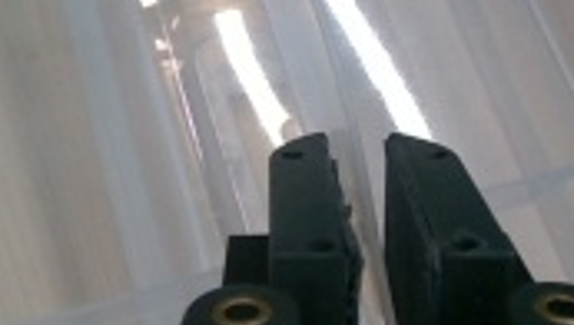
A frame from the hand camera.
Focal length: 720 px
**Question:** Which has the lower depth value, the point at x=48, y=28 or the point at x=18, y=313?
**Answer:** The point at x=18, y=313.

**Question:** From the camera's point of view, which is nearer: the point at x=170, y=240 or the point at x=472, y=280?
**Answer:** The point at x=472, y=280.

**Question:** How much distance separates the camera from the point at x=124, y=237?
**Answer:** 0.251 metres.

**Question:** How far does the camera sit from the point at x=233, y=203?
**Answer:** 0.262 metres.

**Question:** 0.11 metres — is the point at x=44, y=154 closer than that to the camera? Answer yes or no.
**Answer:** No.

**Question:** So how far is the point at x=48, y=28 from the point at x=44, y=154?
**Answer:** 0.053 metres.

